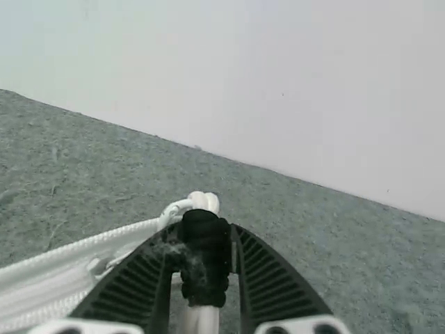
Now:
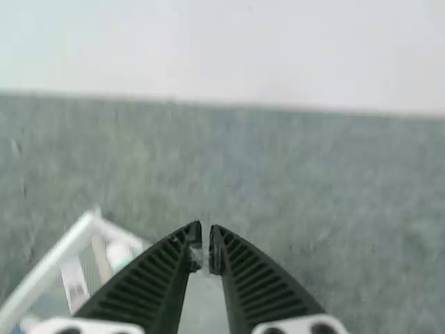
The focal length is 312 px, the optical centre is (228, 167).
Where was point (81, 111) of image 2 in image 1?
[117, 137]
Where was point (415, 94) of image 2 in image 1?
[413, 191]
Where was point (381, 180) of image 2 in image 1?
[375, 259]
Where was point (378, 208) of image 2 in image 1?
[371, 283]
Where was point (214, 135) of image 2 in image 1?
[231, 184]
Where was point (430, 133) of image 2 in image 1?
[423, 229]
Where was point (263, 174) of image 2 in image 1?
[269, 228]
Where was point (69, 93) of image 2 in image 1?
[110, 120]
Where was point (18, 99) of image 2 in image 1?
[63, 114]
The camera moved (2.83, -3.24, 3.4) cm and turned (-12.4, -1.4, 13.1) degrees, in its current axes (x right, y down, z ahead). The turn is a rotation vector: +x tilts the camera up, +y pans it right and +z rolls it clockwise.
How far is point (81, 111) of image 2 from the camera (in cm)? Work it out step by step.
Match in image 1: (117, 137)
Lens distortion: small
Without the rotation = (117, 137) rotated by (12.4, 1.4, -13.1) degrees = (110, 94)
Disparity in x = 110 - 81 = 29 px
Pixels from centre = 110 - 228 = -118 px
Depth = (focal length * move right - pixels from centre * move ahead) / disparity = (312 * 2.83 - (-118) * 3.4) / 29 = (882.96 - (-401.2)) / 29 = 1284.16 / 29 = 44.3 cm
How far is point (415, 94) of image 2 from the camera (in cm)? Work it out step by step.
Match in image 1: (413, 191)
Lens distortion: small
Without the rotation = (413, 191) rotated by (12.4, 1.4, -13.1) degrees = (420, 78)
Disparity in y = 78 - 94 = -16 px
Pixels from centre = 78 - 167 = -89 px
Depth = (focal length * move down - pixels from centre * move ahead) / disparity = (312 * (-3.24) - (-89) * 3.4) / (-16) = (-1010.88 - (-302.6)) / (-16) = -708.28 / (-16) = 44.3 cm
